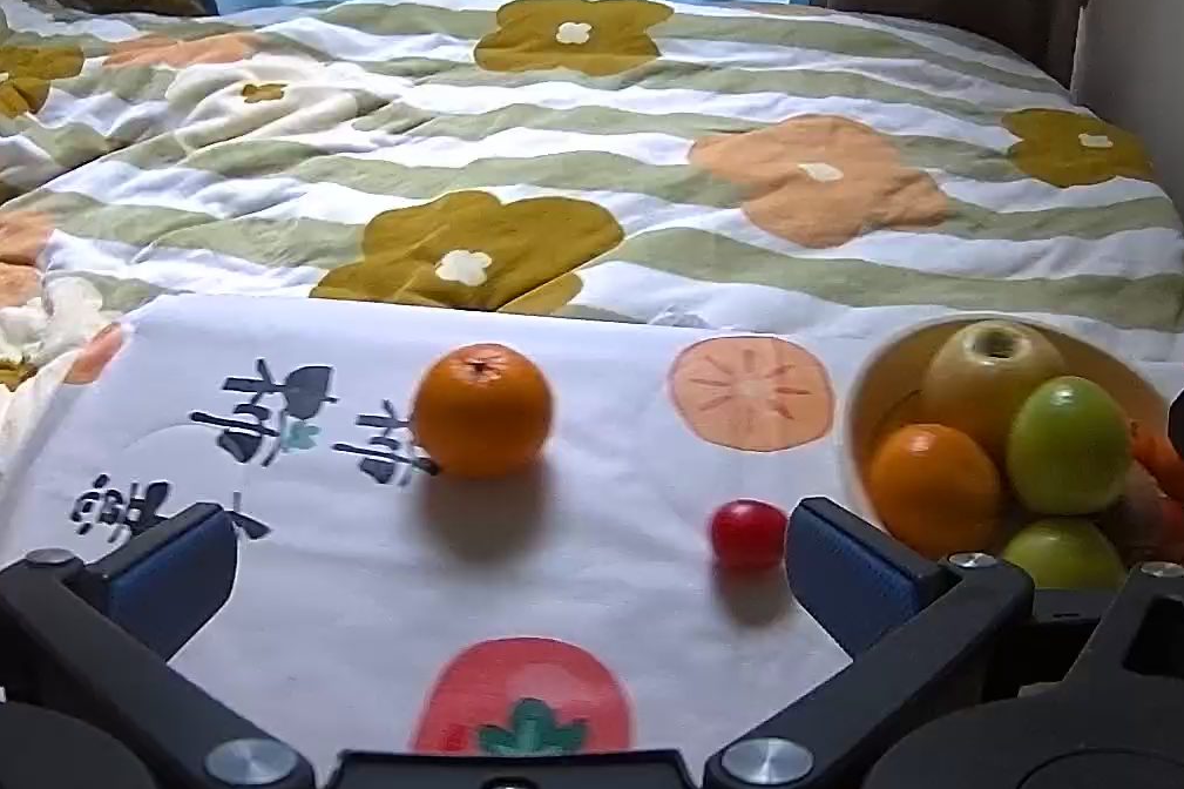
Does the orange located at x=481, y=400 stretch wider than 3.6 centimeters? (yes/no)
Yes.
Give the depth of the orange located at x=481, y=400 relative to the camera.
About 36.1 centimeters.
What depth does the camera see the floral striped quilt located at x=6, y=168 at?
About 99.7 centimeters.
